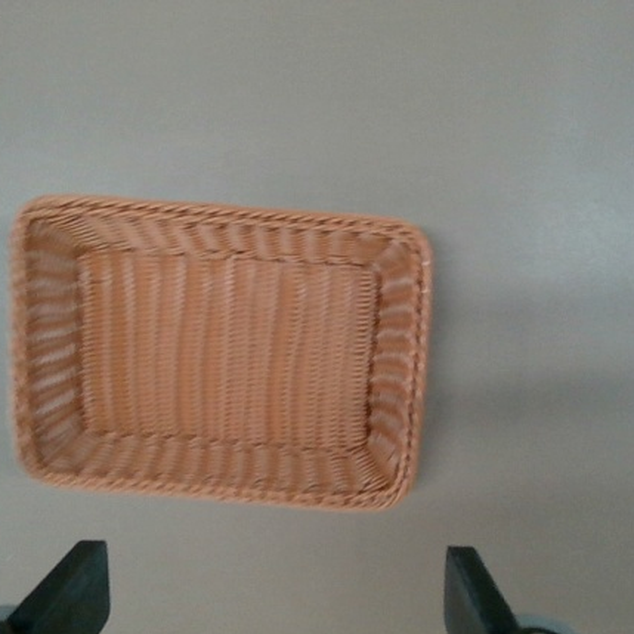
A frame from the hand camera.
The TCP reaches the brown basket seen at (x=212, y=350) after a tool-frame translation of 8 centimetres to the left, 4 centimetres up and 37 centimetres forward.
